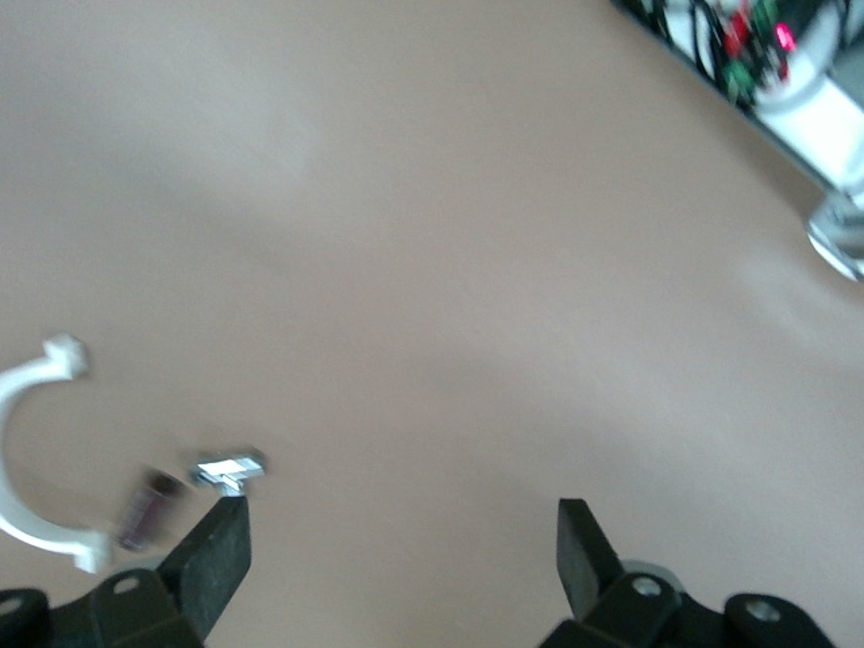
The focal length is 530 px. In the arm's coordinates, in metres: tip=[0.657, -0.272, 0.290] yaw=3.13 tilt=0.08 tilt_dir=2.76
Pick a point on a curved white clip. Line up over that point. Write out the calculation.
Curved white clip: pixel (64, 363)
Spot straight below the gripper: (399, 361)
Error right in the picture ≈ -0.272 m
Error up in the picture ≈ 0.010 m
Picture right, in the arm's axes = (cos(yaw), sin(yaw)) = (cos(3.13), sin(3.13)) = (-1.000, 0.012)
Picture up, in the arm's axes = (-sin(yaw), cos(yaw)) = (-0.012, -1.000)
Move = error right * picture right + error up * picture up = -0.272 * (-1.000, 0.012) + 0.010 * (-0.012, -1.000) = (0.272, -0.013) m
Goal = tip + move = (0.657, -0.272) + (0.272, -0.013) = (0.929, -0.285) m
Distance to move = sqrt(0.272^2 + (-0.013)^2) = 0.272 m
Lined up to begin with (within 0.02 m)? 0.272 >= 0.02, so no
